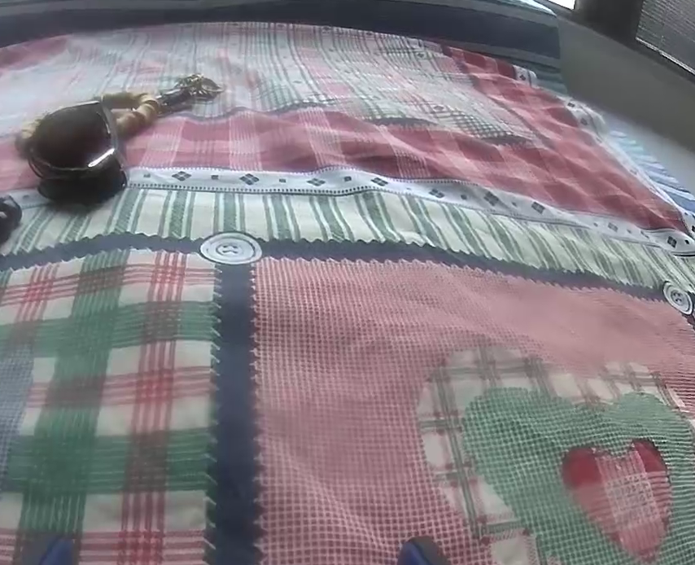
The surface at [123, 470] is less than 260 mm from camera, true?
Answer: yes
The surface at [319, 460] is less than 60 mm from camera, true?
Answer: no
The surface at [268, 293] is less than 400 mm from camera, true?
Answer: yes
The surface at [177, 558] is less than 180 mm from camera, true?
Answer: yes
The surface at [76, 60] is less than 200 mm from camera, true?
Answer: no
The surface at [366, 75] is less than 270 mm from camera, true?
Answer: no
